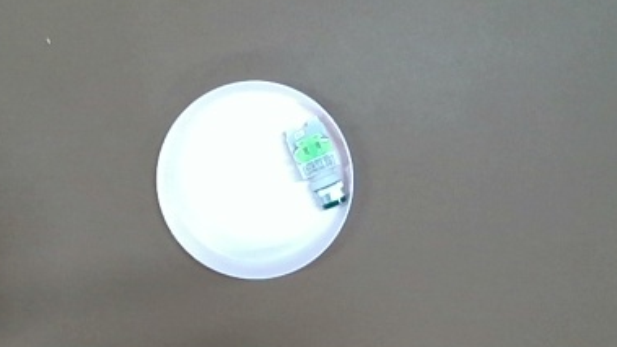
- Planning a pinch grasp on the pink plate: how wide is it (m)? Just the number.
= 0.185
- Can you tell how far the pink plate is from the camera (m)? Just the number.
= 0.603
